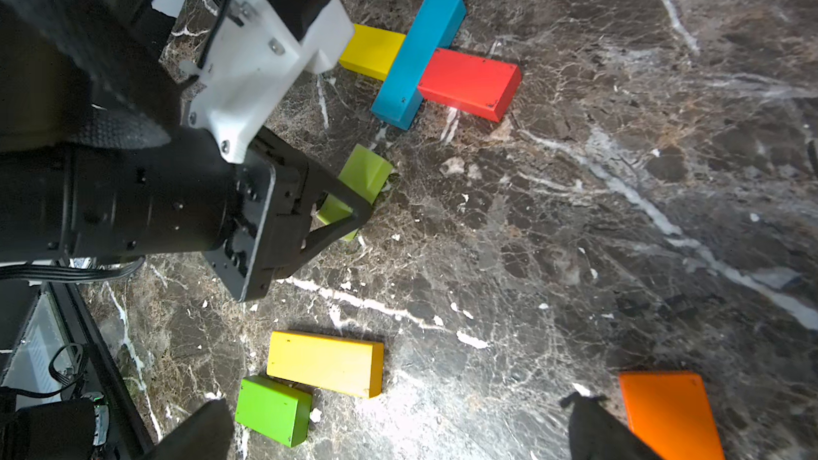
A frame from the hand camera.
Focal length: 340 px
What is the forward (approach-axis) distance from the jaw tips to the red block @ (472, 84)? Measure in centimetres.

Looks like 16.3 centimetres.

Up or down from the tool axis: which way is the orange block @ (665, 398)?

Go down.

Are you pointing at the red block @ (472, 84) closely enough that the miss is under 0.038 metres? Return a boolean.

False

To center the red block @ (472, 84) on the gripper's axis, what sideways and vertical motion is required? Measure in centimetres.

The sideways and vertical offset from the gripper's axis to the red block @ (472, 84) is 4.8 centimetres to the right and 6.7 centimetres up.

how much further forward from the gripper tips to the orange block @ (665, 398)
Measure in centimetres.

The orange block @ (665, 398) is 3.3 centimetres ahead.

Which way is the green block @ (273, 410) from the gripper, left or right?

I'm going with left.

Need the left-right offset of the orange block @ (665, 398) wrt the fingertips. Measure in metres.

Estimate: 0.113 metres to the right.

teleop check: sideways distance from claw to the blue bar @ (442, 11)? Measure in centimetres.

Should be 3.2 centimetres to the right.

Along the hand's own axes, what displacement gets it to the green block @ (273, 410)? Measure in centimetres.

It's 8.6 centimetres to the left, 12.8 centimetres down and 9.4 centimetres forward in the gripper's frame.

